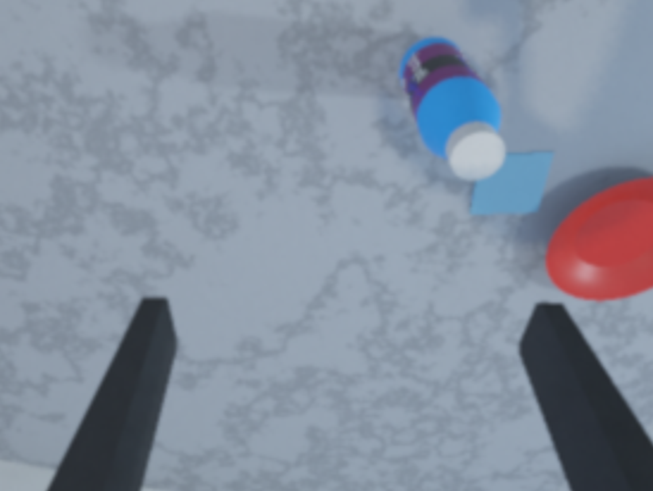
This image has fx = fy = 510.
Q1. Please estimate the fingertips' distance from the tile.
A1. 386 mm

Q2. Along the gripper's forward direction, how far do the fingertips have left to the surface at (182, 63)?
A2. 309 mm

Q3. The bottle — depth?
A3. 296 mm

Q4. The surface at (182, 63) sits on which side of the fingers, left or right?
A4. left

